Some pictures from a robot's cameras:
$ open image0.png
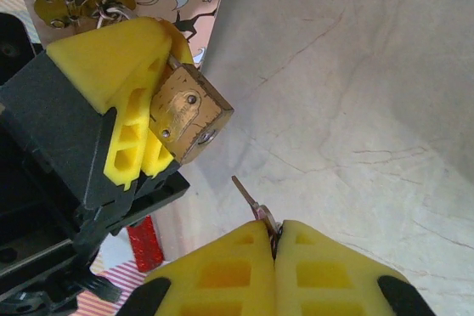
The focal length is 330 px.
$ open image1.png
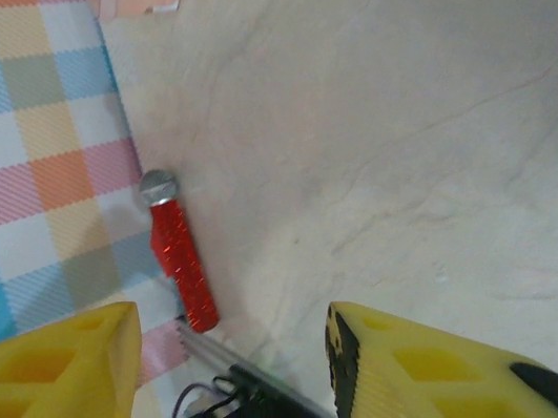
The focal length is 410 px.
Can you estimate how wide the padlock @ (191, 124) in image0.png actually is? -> About 29 millimetres, judging by the image.
